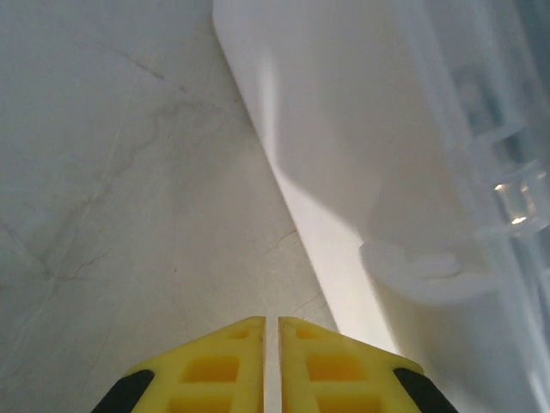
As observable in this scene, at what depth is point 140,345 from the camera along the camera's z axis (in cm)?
9.4

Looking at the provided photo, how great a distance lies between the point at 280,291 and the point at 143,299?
4.8 centimetres

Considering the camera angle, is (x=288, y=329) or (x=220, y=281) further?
(x=220, y=281)

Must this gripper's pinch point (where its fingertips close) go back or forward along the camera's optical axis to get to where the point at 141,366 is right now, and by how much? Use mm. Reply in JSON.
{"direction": "back", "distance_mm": 28}

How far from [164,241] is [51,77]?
55 mm

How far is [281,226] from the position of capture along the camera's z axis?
5.06 inches

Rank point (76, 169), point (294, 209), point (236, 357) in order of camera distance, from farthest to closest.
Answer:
1. point (294, 209)
2. point (76, 169)
3. point (236, 357)

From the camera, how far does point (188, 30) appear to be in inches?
4.70

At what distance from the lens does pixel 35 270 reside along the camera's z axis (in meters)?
0.084

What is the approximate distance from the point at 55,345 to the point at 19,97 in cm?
6.4

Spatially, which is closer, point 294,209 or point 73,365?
point 73,365

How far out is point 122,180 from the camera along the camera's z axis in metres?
0.099

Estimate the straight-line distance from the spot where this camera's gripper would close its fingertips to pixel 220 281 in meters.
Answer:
0.027

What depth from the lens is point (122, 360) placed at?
91 millimetres

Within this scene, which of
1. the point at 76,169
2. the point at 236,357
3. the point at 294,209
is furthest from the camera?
the point at 294,209

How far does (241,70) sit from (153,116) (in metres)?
0.035

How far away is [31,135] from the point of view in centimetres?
8.8

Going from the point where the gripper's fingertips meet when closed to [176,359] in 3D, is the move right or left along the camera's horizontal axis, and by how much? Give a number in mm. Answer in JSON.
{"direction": "left", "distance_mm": 20}

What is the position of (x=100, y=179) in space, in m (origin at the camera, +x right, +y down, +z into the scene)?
(-0.048, -0.008, 0.095)

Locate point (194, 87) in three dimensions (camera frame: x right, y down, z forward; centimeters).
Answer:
(-2.6, -4.2, 11.7)

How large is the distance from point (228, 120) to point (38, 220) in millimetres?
68

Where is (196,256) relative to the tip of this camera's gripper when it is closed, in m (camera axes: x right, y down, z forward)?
(-0.024, -0.020, 0.015)

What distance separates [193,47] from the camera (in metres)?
0.119

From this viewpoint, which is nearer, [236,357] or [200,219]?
[236,357]

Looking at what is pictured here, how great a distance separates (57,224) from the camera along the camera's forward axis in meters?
0.088

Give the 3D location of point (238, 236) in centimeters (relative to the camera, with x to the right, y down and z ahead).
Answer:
(-1.1, 1.0, 11.7)

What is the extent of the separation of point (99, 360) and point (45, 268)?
0.028m
